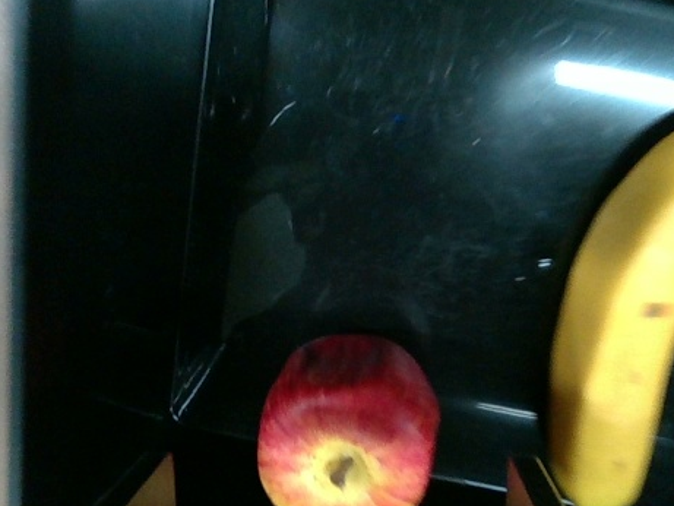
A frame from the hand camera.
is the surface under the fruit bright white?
no, it's black
Let me know the depth of the banana located at 635,323.
Maybe 191 millimetres.
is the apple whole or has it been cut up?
it looks whole from here.
distance camera the small red apple located at 347,437
Its depth is about 189 millimetres.
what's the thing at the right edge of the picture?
a banana
How far is the box floor located at 415,176 from me, looking through this camera?
The box floor located at 415,176 sits about 227 millimetres away.
